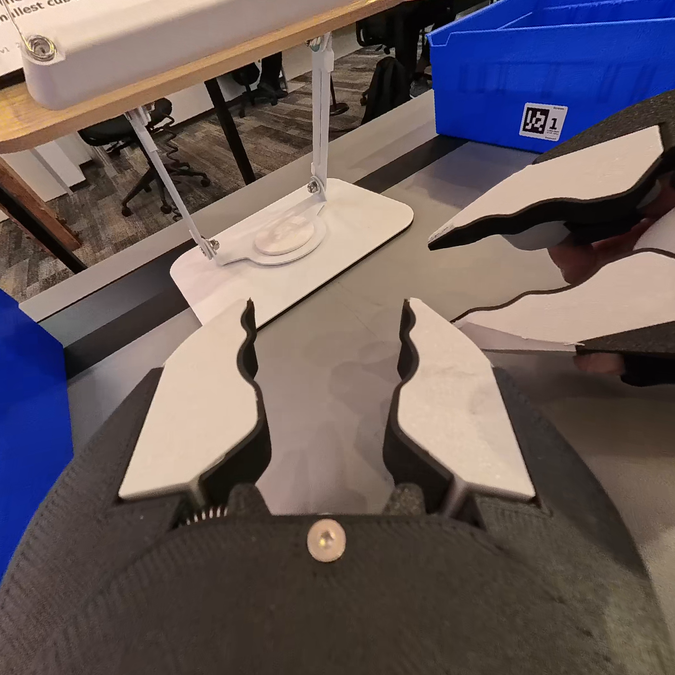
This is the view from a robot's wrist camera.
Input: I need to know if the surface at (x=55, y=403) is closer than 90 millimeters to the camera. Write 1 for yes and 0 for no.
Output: 0
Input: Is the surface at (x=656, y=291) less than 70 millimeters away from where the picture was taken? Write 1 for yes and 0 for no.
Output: 0
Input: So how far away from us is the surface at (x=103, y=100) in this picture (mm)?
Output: 148 millimeters
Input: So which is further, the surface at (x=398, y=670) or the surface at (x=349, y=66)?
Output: The surface at (x=349, y=66)
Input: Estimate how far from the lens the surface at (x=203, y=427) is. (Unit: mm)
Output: 71 millimeters
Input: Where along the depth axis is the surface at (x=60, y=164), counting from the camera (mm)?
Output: 2689 millimeters
